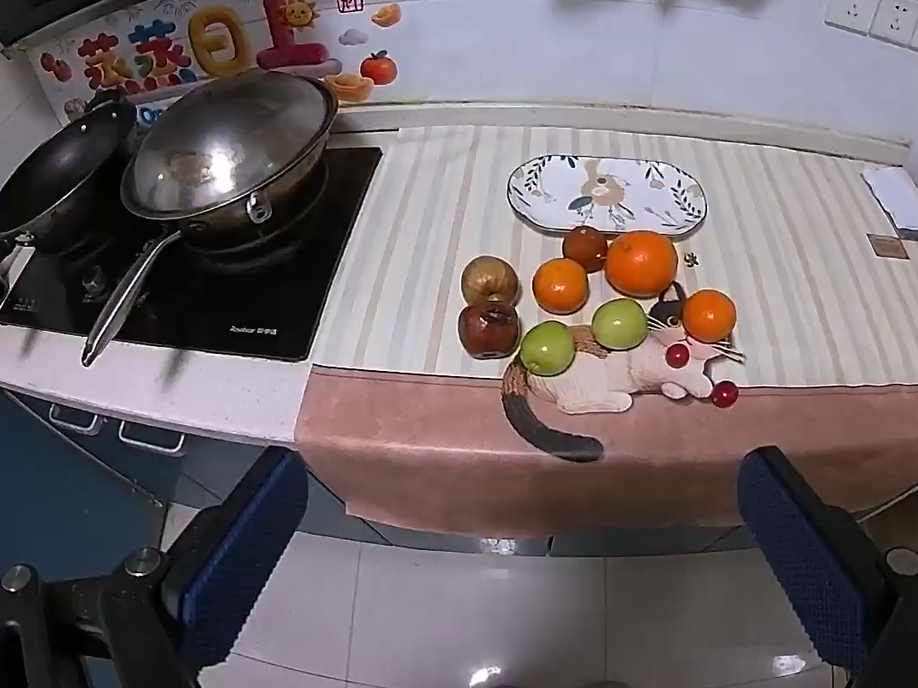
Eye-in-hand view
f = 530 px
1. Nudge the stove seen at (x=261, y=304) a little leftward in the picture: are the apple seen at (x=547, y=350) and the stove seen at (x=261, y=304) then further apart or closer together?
further apart
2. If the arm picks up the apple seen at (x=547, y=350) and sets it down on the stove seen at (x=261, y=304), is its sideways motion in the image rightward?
no
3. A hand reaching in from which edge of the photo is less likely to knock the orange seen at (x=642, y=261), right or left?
left
